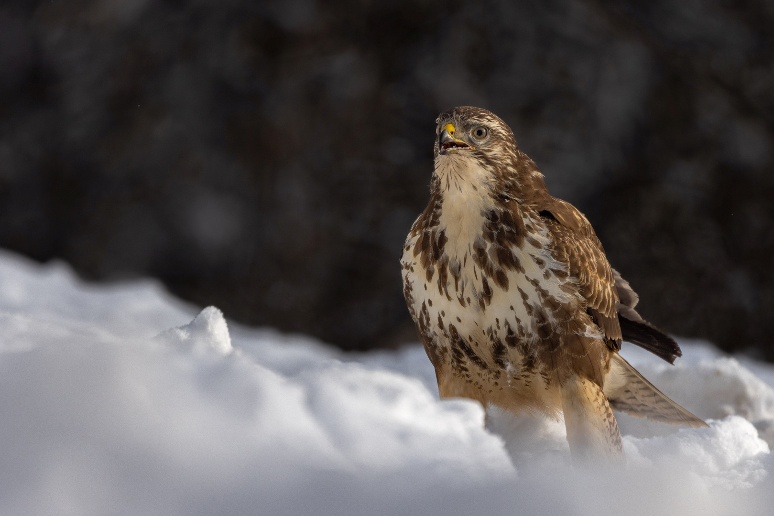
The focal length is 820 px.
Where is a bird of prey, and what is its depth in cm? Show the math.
Location: (525, 295)
Edges: (438, 119), (621, 463)
Span in pixels = sqrt((621 - 438)^2 + (463 - 119)^2) = 390 px
Actual span: about 41.0 cm
Distance = focal length * actual span / span in pixels = 820 * 41.0 / 390 = 86.2 cm
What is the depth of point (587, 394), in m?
0.861
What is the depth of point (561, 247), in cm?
84.5
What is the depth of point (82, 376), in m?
0.535
